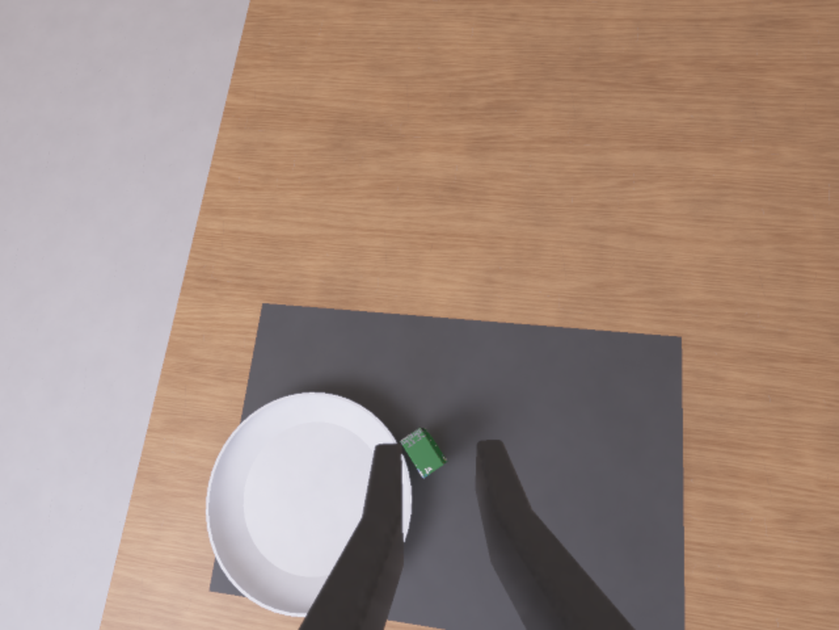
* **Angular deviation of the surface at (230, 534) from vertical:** 57°
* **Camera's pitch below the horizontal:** 75°
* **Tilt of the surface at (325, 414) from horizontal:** 26°
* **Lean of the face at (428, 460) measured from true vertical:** 90°
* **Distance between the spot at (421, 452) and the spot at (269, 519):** 0.164 metres
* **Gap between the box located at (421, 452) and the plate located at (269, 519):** 0.007 metres
